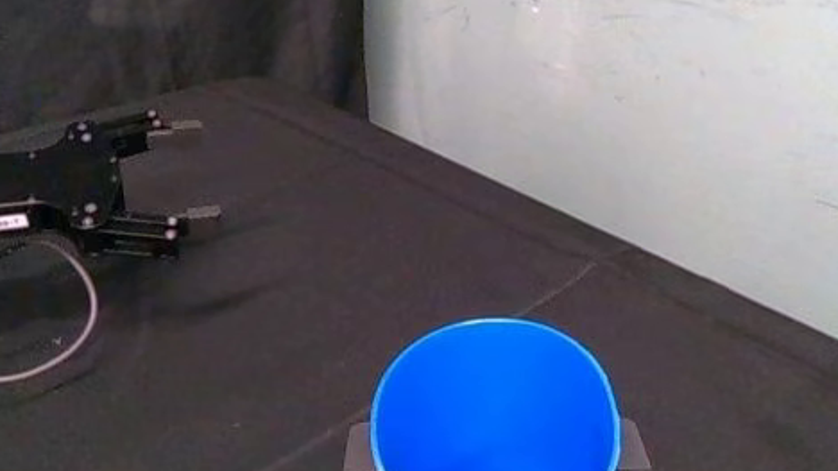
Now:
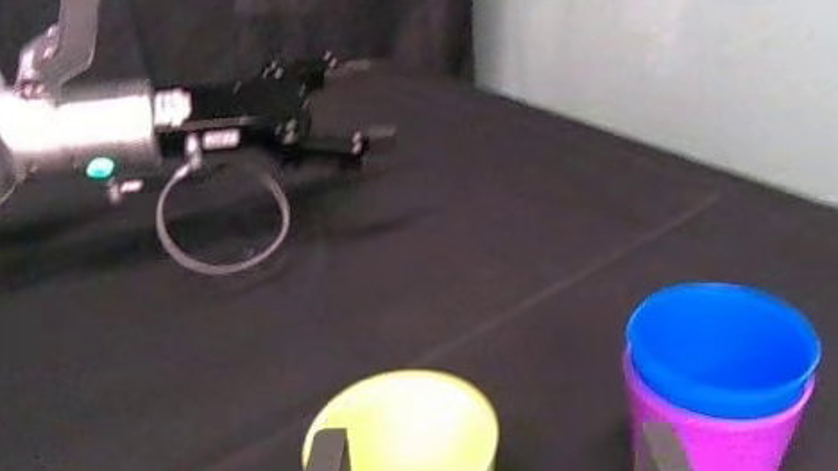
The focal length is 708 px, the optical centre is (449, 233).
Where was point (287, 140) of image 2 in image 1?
[86, 225]
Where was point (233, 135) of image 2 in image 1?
[20, 218]
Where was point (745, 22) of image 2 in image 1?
[637, 55]
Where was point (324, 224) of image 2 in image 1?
[152, 301]
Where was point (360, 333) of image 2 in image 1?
[169, 454]
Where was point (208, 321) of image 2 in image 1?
out of view
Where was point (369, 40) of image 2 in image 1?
[246, 57]
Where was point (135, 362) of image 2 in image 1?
out of view
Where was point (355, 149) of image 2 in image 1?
[169, 235]
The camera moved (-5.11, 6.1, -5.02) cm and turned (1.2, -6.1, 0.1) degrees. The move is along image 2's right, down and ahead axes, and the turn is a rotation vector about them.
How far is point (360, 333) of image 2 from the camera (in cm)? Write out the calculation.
In image 1: (169, 454)
Lens distortion: small
Without the rotation = (169, 454) rotated by (-1.2, 6.1, -0.1) degrees = (252, 463)
Disparity in y = 463 - 333 = 130 px
Pixels from centre = 463 - 233 = 230 px
Depth = (focal length × move down - pixels from centre × move ahead) / disparity = (708 × 6.1 - 230 × (-5.02)) / 130 = (4318.8 - (-1154.6)) / 130 = 5473.4 / 130 = 42.1 cm
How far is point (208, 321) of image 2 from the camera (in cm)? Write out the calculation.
In image 1: out of view, so can't triangulate
Depth ≈ 44.0 cm
